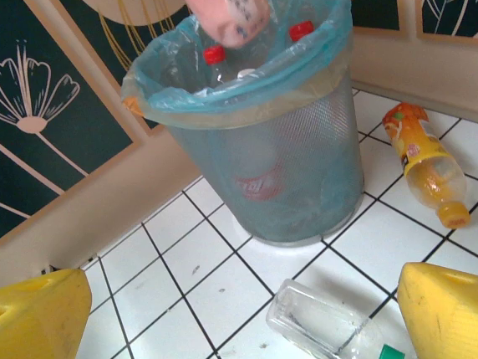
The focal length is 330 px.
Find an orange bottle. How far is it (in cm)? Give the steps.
Pixel: (423, 154)
Endpoints: (407, 180), (449, 154)
Size in the image = √((449 - 407)² + (180 - 154)²) = 49 px
True size ≈ 6.0 cm
Depth = focal length · true size / size in the image = 330 · 6.0 / 49 = 40.4 cm
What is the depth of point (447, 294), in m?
0.071
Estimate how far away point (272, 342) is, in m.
0.392
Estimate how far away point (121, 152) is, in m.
0.655
